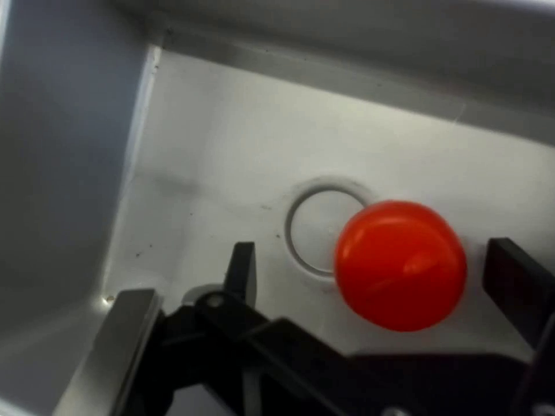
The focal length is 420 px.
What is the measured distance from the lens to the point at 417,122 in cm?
17.5

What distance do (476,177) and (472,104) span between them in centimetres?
3.0

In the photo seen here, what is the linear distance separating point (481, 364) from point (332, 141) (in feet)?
0.388

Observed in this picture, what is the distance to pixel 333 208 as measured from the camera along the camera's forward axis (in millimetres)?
187

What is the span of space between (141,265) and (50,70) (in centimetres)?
9.6

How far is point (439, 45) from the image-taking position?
146 mm

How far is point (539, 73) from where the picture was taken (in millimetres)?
142

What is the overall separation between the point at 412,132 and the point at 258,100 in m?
0.070

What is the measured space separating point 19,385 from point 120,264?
0.224 feet

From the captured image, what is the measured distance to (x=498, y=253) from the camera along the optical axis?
0.145 meters

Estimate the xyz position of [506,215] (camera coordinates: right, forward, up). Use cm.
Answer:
(9.2, 16.6, -0.3)

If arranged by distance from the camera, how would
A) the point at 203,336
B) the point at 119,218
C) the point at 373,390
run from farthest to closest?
1. the point at 119,218
2. the point at 203,336
3. the point at 373,390

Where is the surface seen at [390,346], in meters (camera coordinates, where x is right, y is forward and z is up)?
(0.050, 0.185, -0.061)

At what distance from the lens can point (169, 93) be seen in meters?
0.206

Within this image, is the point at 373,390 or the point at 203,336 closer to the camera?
the point at 373,390

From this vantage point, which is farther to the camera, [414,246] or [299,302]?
[299,302]

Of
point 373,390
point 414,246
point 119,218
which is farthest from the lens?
point 119,218

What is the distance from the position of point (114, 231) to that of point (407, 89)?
0.157m

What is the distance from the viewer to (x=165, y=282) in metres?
0.210

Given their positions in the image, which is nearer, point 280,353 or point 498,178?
point 280,353

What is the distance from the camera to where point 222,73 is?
198 mm

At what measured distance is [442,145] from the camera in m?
0.172

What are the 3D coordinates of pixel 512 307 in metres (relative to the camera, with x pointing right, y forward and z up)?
(0.077, 0.135, -0.032)
